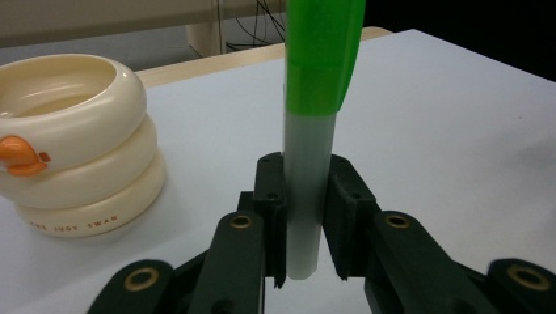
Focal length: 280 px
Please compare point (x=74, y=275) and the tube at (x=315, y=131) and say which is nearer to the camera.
tube at (x=315, y=131)
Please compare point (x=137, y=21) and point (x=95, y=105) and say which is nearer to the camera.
point (x=95, y=105)
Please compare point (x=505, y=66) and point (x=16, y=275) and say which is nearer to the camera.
point (x=16, y=275)
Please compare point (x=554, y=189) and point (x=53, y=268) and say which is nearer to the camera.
point (x=53, y=268)
